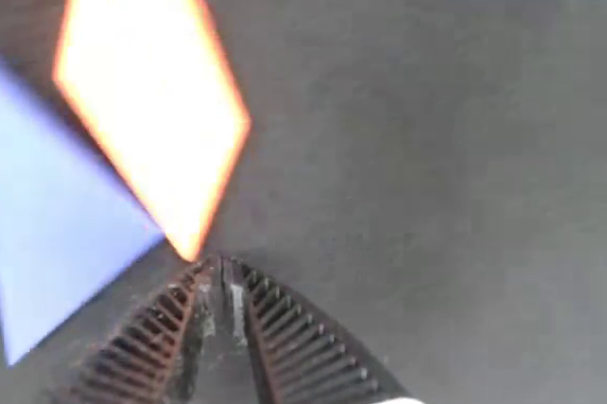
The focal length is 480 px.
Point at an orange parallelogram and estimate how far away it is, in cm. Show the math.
Pixel: (143, 73)
Opposite edges: (88, 128), (231, 74)
Apparent size = √((231 − 88)² + (128 − 74)²) = 153 px
Real size ≈ 3.3 cm
Distance from the camera = focal length × real size ÷ apparent size = 480 × 3.3 ÷ 153 = 10.4 cm
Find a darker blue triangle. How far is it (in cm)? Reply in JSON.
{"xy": [68, 227], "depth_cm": 10.8}
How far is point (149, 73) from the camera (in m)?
0.10
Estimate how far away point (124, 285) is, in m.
0.12
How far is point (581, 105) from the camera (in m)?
0.15
